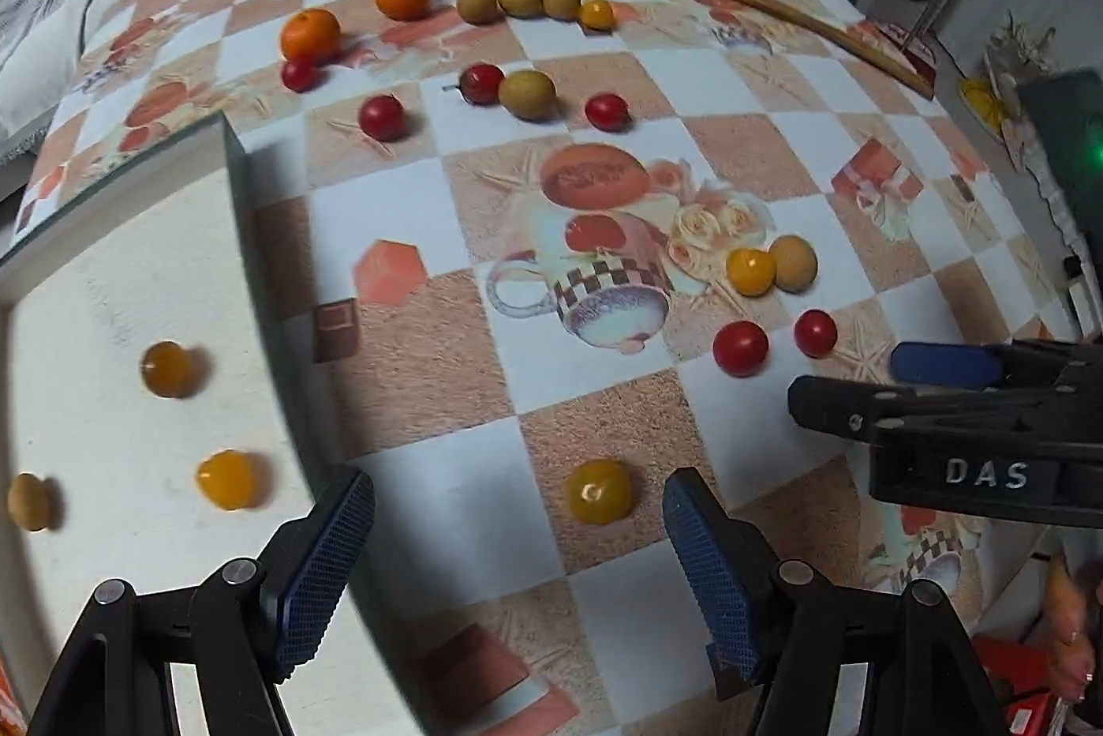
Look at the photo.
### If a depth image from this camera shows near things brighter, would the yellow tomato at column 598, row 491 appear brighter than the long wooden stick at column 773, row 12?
yes

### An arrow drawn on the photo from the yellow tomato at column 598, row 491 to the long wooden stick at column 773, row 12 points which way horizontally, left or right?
right

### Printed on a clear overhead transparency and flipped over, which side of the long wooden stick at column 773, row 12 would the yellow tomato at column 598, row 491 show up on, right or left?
right

